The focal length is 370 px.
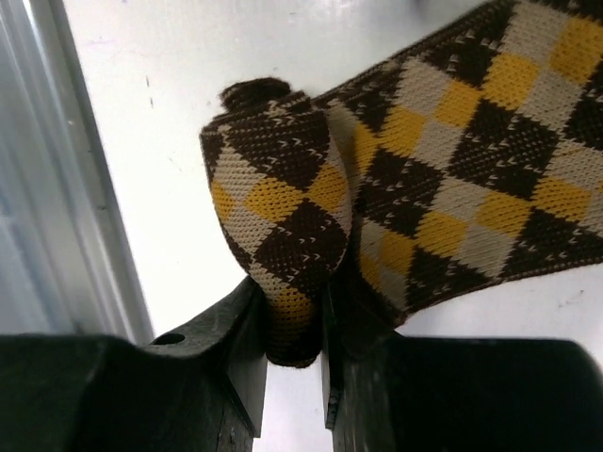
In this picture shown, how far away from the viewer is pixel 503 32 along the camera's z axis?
0.313ft

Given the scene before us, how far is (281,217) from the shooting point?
3.97 inches

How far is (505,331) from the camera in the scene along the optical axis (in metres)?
0.140

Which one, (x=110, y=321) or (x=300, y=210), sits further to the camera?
(x=110, y=321)

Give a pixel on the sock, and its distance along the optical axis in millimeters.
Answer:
(452, 160), 106 millimeters

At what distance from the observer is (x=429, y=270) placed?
11.0 cm

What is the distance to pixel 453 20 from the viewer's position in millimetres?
106

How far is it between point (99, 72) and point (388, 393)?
0.567 feet

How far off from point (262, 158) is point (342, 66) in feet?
0.163

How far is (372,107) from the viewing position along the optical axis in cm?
11.0

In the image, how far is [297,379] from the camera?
189mm

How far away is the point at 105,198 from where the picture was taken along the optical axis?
184 mm

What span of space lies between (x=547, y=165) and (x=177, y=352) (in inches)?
4.13

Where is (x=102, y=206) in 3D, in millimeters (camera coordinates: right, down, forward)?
(-105, -9, 186)

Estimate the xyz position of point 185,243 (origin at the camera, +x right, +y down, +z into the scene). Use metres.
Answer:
(-0.059, 0.009, 0.177)

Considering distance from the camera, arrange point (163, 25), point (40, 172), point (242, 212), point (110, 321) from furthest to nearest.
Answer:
1. point (110, 321)
2. point (40, 172)
3. point (163, 25)
4. point (242, 212)

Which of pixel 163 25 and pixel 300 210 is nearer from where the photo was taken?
pixel 300 210

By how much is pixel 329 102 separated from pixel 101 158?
0.396ft
